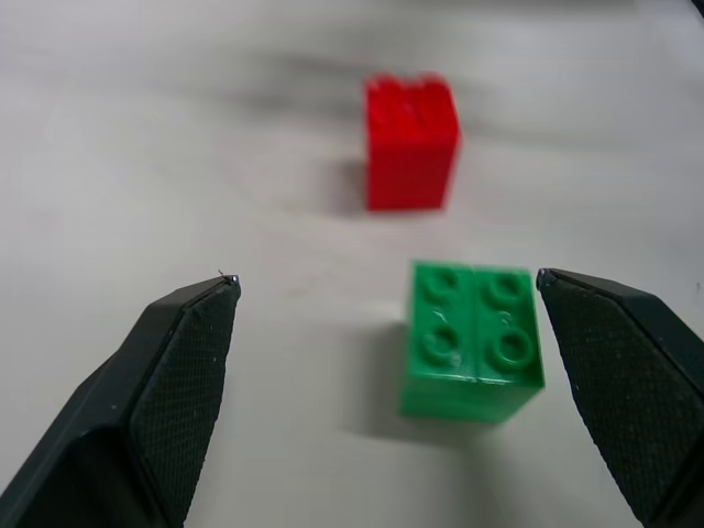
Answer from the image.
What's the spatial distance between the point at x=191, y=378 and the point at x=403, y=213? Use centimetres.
distance from the point at x=191, y=378 to the point at x=403, y=213 is roughly 11.8 cm
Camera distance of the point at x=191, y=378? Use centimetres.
The depth of the point at x=191, y=378 is 7.3 cm.
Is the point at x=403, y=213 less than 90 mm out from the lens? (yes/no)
No
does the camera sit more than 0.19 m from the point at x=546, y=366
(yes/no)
No
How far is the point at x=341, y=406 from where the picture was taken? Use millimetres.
Measured from the camera, the point at x=341, y=406 is 131 mm away.
